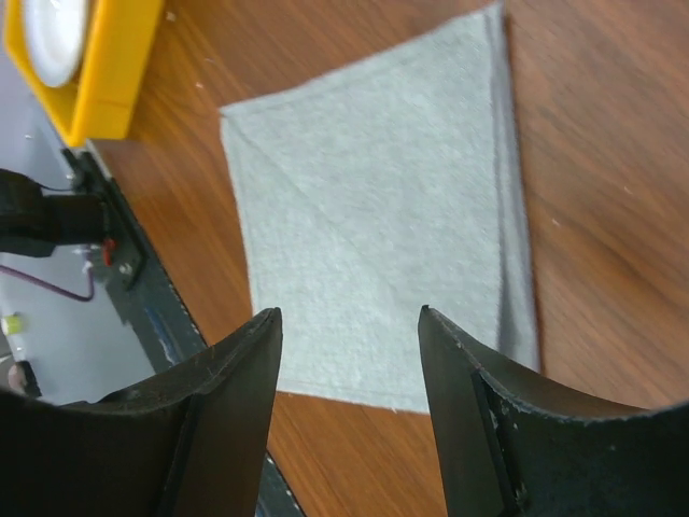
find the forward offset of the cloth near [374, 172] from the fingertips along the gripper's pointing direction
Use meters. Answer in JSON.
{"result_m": 0.161}
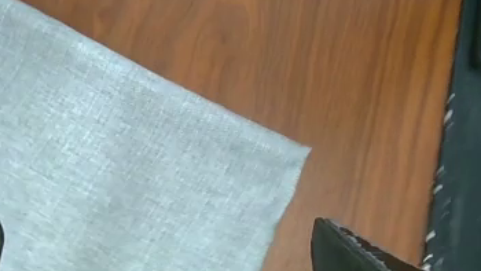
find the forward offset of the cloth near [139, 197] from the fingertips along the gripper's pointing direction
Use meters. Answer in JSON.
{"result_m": 0.110}
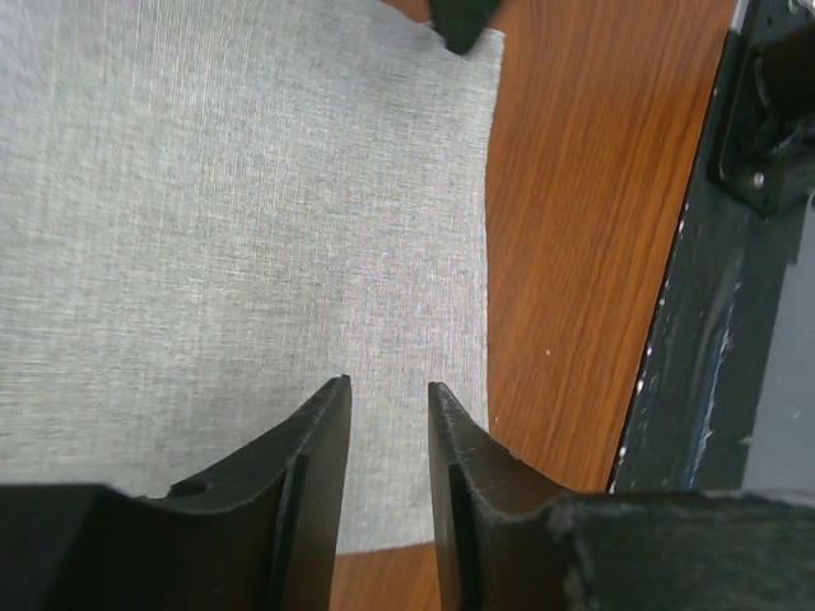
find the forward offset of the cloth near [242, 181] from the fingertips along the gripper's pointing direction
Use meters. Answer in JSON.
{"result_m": 0.100}
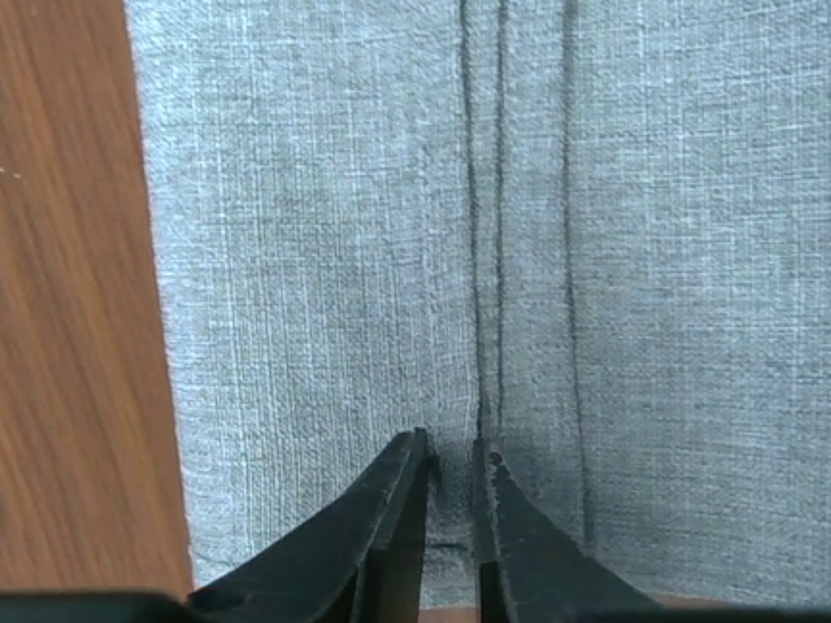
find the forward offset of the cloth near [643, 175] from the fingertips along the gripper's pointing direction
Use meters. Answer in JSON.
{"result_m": 0.033}
